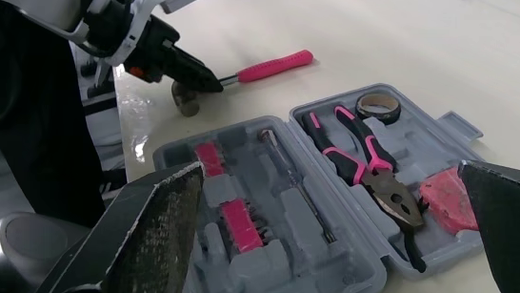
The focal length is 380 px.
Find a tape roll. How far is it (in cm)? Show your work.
Position in the image: (384, 107)
Endpoints: (356, 102), (400, 113)
Size in pixels = sqrt((400 - 356)^2 + (113 - 102)^2) = 45 px
Actual size: about 4.3 cm
Distance = focal length * actual size / size in pixels = 380 * 4.3 / 45 = 36.3 cm
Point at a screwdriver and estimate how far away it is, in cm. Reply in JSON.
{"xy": [268, 136], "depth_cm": 34.2}
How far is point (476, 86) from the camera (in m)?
0.41
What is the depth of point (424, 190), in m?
0.28
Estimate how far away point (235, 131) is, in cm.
34.5
